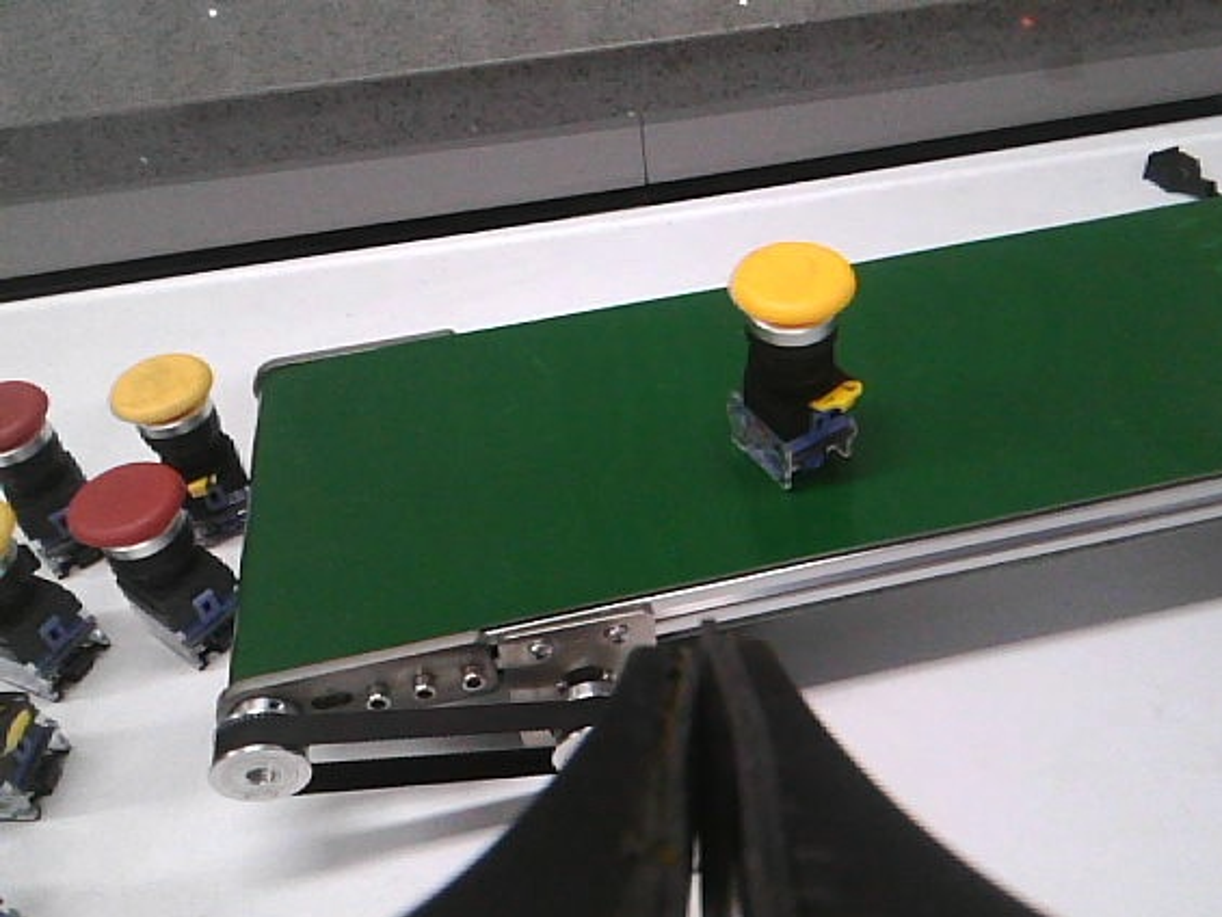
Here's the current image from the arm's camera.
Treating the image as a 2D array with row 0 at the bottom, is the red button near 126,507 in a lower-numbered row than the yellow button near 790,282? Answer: yes
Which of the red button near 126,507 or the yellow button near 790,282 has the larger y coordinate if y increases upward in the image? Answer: the yellow button
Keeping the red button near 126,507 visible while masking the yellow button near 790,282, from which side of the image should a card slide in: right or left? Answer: right
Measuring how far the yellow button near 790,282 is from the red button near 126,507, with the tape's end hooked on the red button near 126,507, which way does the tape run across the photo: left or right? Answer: right
